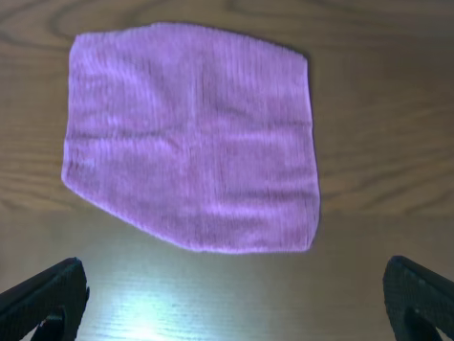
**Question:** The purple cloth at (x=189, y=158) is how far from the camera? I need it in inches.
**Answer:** 14.7 in

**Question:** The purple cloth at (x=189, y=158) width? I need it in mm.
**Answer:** 307 mm

